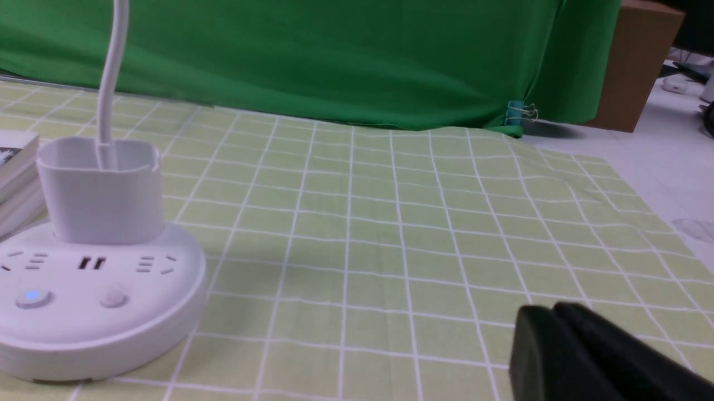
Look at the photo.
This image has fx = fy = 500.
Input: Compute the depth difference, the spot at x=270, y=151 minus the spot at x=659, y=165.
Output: approx. -8.2 cm
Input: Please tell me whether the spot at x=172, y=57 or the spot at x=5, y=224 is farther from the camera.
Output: the spot at x=172, y=57
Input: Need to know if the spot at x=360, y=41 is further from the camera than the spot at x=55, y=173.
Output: yes
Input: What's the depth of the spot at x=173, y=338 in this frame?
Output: approx. 29.4 cm
